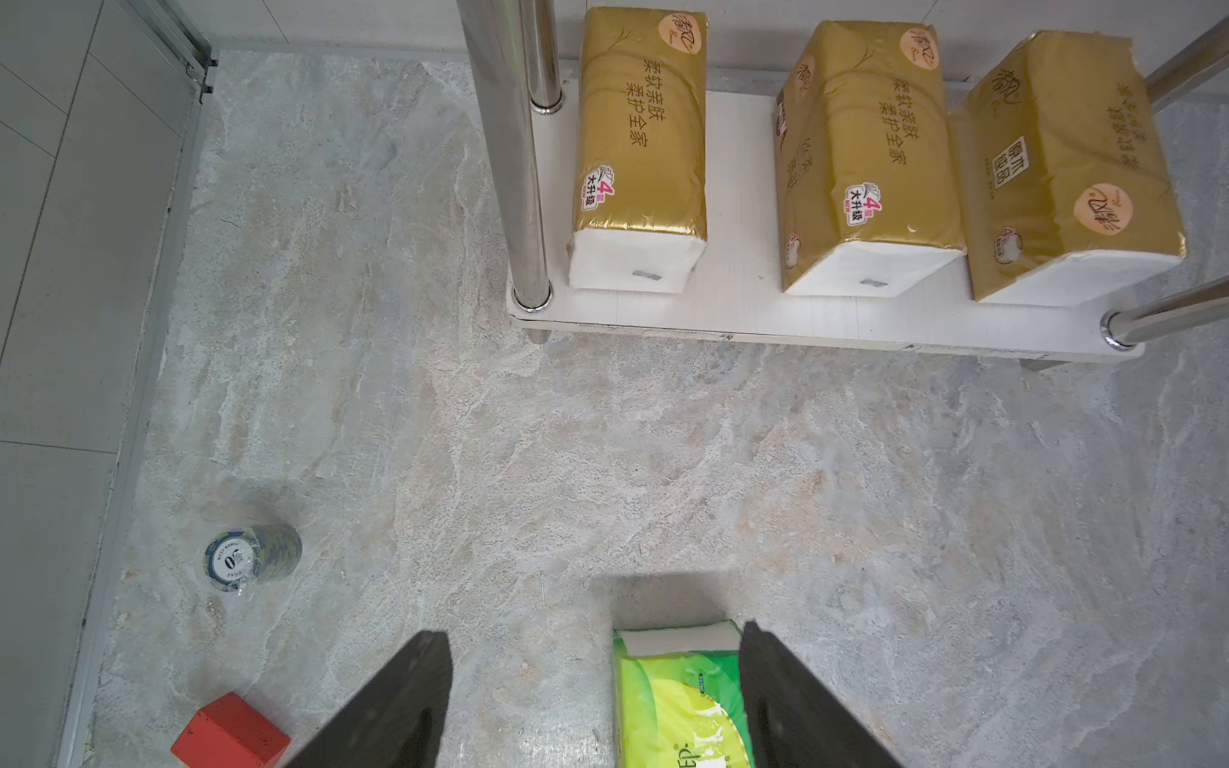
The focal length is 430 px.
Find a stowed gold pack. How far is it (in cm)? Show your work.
Location: (642, 225)
Edge pixels: (580, 146), (704, 153)
Apparent span = sqrt((704 - 580)^2 + (153 - 146)^2) = 124 px
Actual span: about 7.5 cm
Depth = focal length * actual span / apparent span = 430 * 7.5 / 124 = 26.0 cm
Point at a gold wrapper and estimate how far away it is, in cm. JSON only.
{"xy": [864, 155], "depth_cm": 26.1}
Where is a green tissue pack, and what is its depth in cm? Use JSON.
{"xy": [680, 715], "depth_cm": 26.5}
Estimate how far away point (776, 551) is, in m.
0.35
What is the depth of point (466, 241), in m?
0.39
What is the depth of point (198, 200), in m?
0.38
